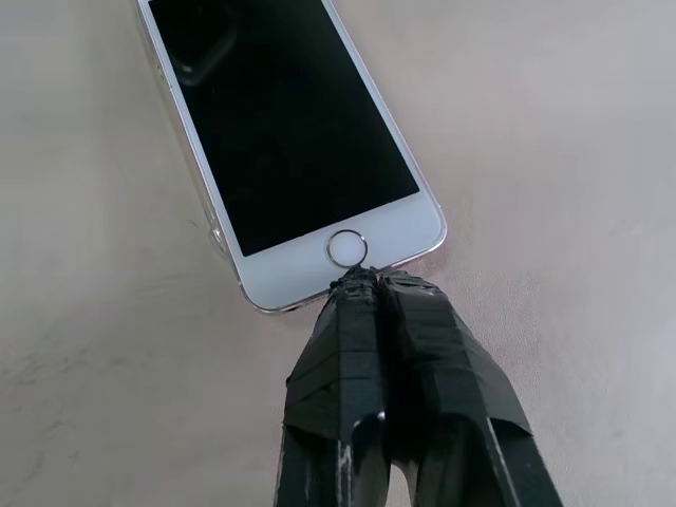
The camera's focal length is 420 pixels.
Prompt: what depth is the point at column 348, row 49 at
A. 0.124 m
B. 0.573 m
C. 0.058 m
D. 0.267 m
Response: A.

Prompt: Find the depth of the point at column 55, row 280.
A. 0.459 m
B. 0.285 m
C. 0.110 m
D. 0.177 m
Response: C.

Prompt: How far away does the point at column 246, row 332 sit from the point where this was shot?
A. 0.062 m
B. 0.195 m
C. 0.110 m
Response: C.

Prompt: Tell me the distance from the viewpoint to the point at column 402, row 258.
A. 0.112 m
B. 0.253 m
C. 0.074 m
D. 0.168 m
Response: A.

